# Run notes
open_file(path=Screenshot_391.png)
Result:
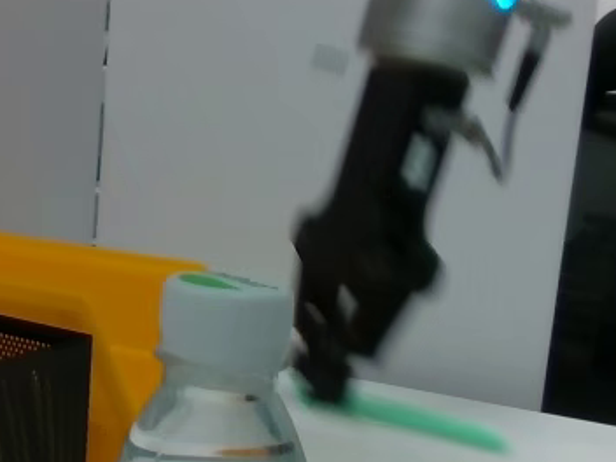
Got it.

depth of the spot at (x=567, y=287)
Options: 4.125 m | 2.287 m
2.287 m
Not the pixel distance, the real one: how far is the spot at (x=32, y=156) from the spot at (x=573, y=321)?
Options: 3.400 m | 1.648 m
1.648 m
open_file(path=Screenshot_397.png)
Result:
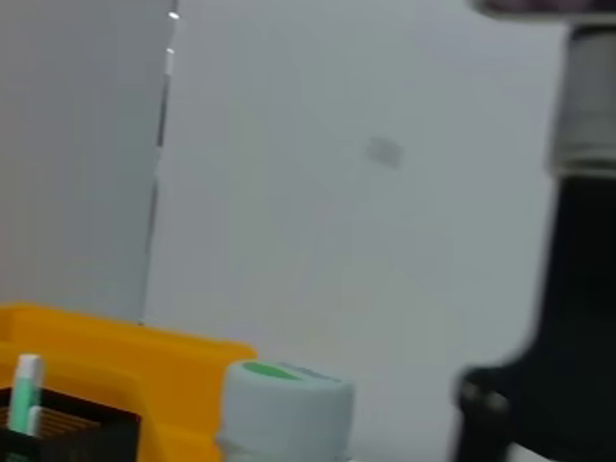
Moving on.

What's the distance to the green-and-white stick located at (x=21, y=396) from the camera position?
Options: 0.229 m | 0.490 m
0.490 m
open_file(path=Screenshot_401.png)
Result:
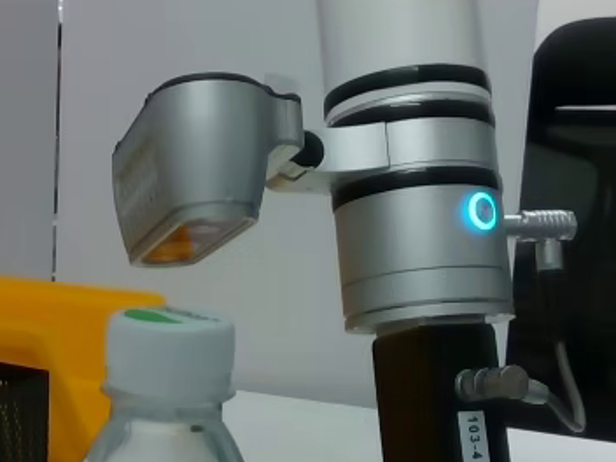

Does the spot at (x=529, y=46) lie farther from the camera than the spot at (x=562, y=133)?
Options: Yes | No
No
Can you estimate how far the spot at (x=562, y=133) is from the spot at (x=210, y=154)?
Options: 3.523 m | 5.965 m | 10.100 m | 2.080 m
2.080 m
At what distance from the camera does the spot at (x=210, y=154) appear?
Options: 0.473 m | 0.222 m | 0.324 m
0.324 m
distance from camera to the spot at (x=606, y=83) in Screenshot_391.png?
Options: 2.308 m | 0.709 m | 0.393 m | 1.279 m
2.308 m
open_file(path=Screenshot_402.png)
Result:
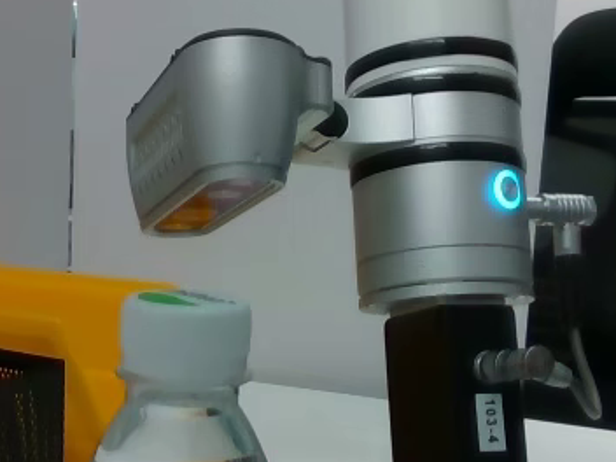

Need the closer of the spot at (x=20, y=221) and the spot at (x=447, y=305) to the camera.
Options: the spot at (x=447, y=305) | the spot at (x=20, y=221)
the spot at (x=447, y=305)
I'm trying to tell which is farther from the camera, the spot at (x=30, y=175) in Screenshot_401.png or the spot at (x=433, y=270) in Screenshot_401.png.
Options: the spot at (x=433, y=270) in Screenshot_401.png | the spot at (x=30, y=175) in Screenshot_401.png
the spot at (x=30, y=175) in Screenshot_401.png
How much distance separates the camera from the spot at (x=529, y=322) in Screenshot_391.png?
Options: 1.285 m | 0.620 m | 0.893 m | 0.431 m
0.893 m
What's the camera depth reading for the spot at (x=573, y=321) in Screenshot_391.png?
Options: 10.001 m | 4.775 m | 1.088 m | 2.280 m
2.280 m
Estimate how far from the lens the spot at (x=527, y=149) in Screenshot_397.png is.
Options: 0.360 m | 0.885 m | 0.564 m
0.885 m
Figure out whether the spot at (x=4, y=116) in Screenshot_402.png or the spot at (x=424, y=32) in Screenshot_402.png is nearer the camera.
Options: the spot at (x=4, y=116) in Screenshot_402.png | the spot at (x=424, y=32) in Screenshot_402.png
the spot at (x=424, y=32) in Screenshot_402.png
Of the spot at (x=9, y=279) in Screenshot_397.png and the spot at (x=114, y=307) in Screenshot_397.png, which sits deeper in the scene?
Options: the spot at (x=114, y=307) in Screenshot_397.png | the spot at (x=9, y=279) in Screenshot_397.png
the spot at (x=114, y=307) in Screenshot_397.png
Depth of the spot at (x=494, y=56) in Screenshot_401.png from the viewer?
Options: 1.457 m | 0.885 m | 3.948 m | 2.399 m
0.885 m
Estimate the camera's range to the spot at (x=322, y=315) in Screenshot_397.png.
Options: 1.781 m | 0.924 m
0.924 m
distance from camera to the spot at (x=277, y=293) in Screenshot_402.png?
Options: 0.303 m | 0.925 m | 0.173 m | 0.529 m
0.925 m
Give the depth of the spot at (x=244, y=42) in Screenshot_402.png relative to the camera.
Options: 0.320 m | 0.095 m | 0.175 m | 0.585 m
0.320 m
